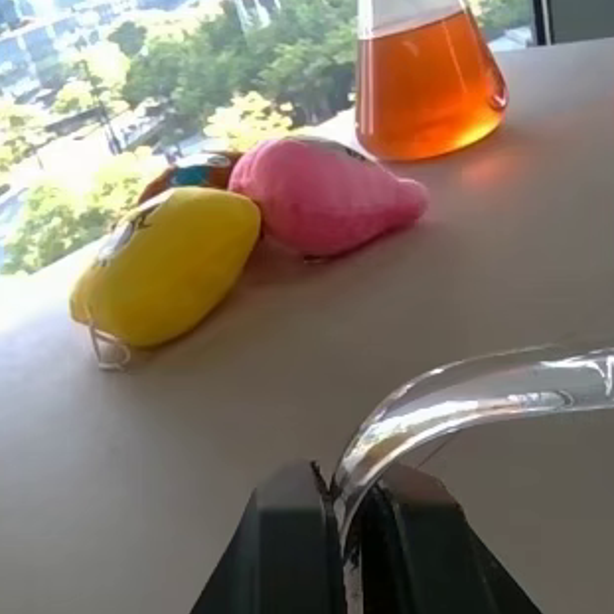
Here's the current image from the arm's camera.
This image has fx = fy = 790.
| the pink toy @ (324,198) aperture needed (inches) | 2.2 |
